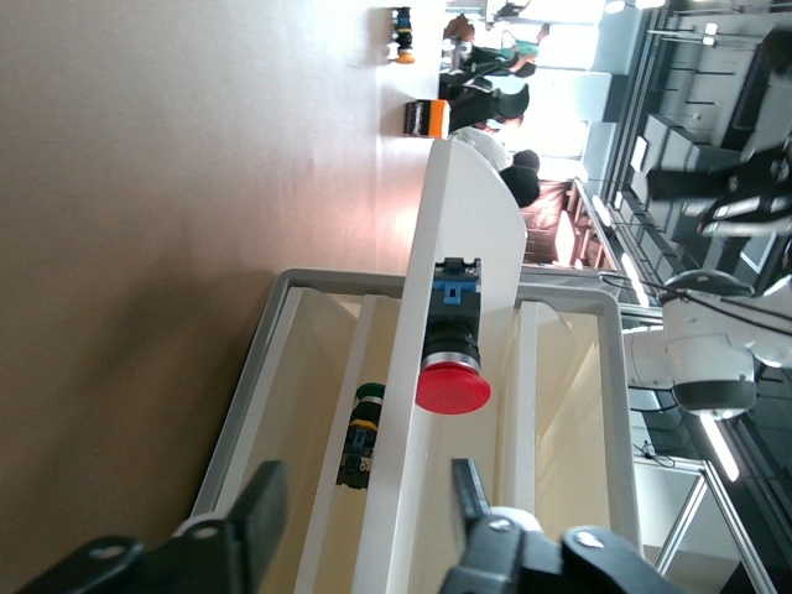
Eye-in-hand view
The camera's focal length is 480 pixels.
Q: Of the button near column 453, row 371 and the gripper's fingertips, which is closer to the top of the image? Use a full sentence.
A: The button near column 453, row 371 is closer to the top edge than the gripper's fingertips.
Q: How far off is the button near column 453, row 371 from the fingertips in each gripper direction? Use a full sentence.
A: To bring the fingertips to the button near column 453, row 371, the gripper must move 3.3 cm to the right, 2.9 cm up and 4.2 cm forward.
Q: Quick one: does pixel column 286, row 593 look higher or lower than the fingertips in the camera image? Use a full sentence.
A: Pixel column 286, row 593 is lower in the camera image.
